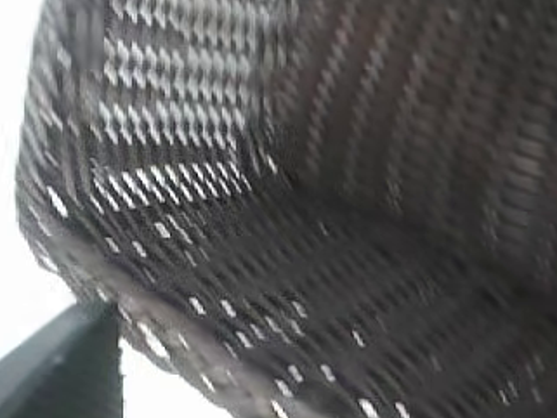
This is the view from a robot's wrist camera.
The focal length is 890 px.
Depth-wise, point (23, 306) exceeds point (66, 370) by 12.8in.
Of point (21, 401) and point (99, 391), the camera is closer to point (21, 401).
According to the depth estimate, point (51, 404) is 4.1in from the camera.
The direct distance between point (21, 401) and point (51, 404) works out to 0.3in.
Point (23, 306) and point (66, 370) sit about 13.4in from each other.
